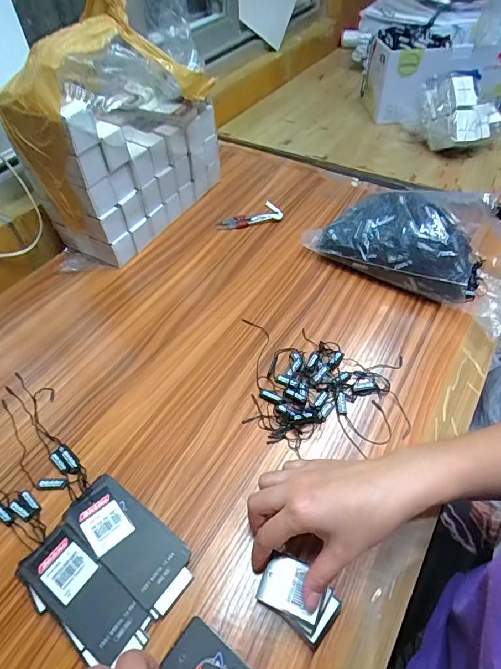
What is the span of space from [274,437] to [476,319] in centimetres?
30.0

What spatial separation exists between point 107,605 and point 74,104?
0.491 meters

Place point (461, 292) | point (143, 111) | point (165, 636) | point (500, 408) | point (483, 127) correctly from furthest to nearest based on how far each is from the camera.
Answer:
point (500, 408) → point (483, 127) → point (143, 111) → point (461, 292) → point (165, 636)

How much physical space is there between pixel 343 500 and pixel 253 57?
0.956m

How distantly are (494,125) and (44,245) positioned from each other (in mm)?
813

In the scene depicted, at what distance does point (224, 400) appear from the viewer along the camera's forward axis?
0.447 metres

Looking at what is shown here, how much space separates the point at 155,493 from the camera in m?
0.380

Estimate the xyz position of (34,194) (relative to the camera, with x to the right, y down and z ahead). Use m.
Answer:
(-0.310, -0.202, 0.565)

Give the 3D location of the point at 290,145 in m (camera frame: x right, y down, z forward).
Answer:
(0.081, -0.384, 0.801)

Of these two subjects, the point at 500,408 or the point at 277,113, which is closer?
the point at 277,113

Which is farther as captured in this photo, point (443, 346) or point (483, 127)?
point (483, 127)

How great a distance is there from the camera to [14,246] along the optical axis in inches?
22.58

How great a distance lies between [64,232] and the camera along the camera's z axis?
0.593 meters

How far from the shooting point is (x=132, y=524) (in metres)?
0.356

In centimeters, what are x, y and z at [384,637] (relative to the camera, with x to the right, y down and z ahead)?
(10.6, 24.1, 31.3)

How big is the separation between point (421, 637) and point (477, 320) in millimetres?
351

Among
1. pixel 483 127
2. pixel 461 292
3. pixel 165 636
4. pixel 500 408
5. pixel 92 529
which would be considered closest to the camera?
pixel 165 636

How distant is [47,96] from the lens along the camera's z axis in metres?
0.419

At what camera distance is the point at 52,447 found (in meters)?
0.414

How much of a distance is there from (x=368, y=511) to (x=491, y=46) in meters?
0.904

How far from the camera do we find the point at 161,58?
46.9 cm

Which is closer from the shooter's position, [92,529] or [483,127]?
[92,529]

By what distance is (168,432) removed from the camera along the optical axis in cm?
42.4
